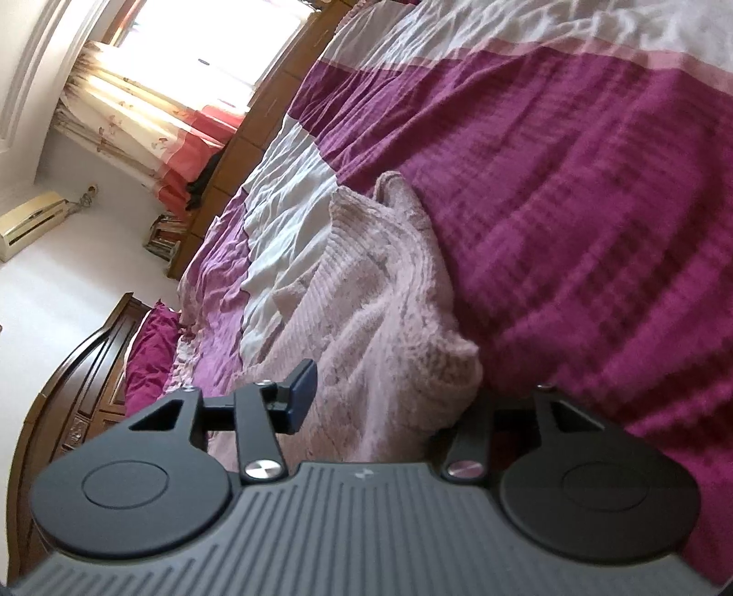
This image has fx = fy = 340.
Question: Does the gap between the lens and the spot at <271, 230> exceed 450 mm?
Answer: Yes

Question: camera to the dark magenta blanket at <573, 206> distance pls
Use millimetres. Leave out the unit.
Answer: 119

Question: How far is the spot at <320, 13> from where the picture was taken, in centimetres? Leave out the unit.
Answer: 178.2

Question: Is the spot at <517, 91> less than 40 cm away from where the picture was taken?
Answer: Yes

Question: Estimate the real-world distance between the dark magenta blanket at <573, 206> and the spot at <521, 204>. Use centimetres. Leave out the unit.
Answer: 3.1

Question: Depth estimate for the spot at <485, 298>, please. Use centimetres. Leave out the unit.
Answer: 14.8

